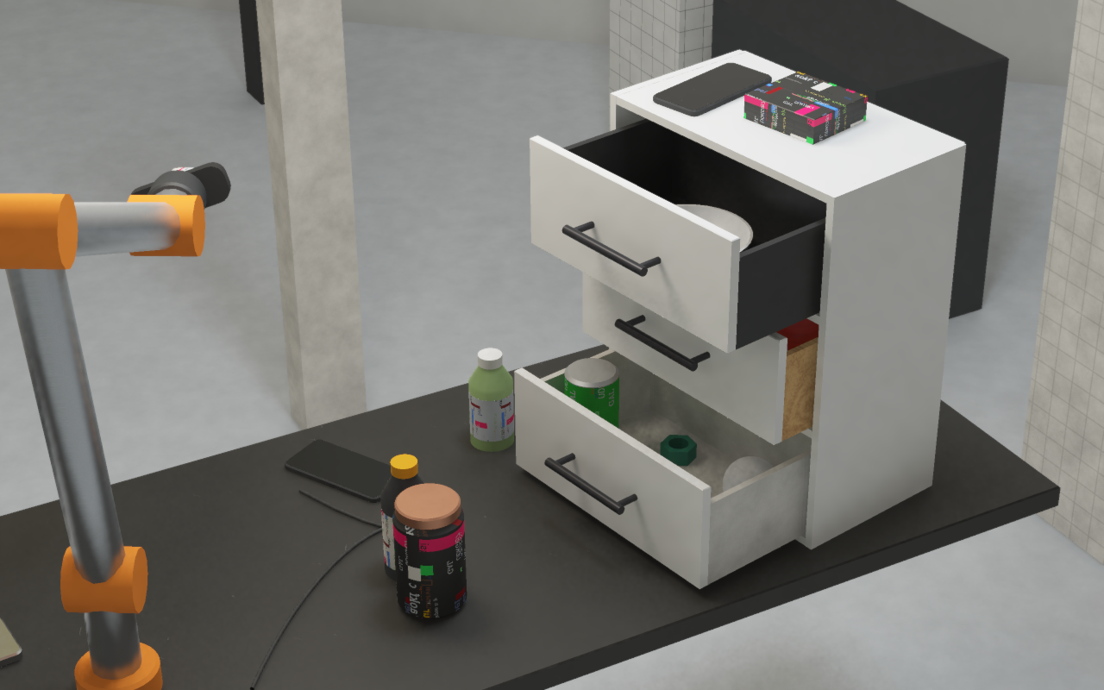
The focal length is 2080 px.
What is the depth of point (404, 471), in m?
2.284
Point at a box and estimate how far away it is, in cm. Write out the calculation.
Pixel: (805, 107)
Endpoints: (754, 89), (854, 125)
Apparent size = sqrt((854 - 754)^2 + (125 - 89)^2) = 106 px
True size: about 11.9 cm
Distance from the camera = focal length * true size / apparent size = 2080 * 11.9 / 106 = 233.5 cm
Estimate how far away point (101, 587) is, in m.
2.080
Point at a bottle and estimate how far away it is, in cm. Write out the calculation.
Pixel: (491, 403)
Endpoints: (489, 348), (492, 451)
Apparent size = sqrt((492 - 489)^2 + (451 - 348)^2) = 103 px
True size: about 13.2 cm
Distance from the camera = focal length * true size / apparent size = 2080 * 13.2 / 103 = 266.6 cm
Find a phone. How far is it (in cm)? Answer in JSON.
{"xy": [711, 89], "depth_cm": 239.7}
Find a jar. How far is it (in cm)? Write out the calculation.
Pixel: (429, 550)
Endpoints: (426, 483), (433, 617)
Apparent size = sqrt((433 - 426)^2 + (617 - 483)^2) = 134 px
True size: about 14.8 cm
Distance from the camera = focal length * true size / apparent size = 2080 * 14.8 / 134 = 229.7 cm
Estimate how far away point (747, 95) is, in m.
2.327
